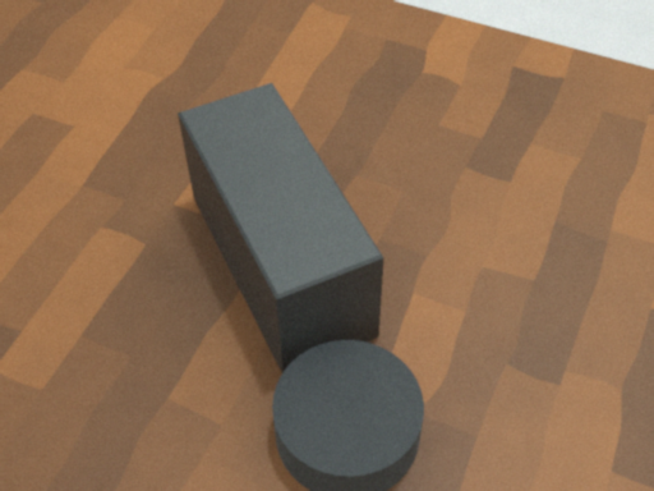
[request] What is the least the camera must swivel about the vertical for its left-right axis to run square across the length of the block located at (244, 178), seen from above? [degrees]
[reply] 24
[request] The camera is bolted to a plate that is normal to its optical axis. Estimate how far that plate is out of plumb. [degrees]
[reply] 52
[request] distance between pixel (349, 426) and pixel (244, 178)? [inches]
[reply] 4.0
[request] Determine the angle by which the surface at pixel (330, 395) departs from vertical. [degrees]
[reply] 90
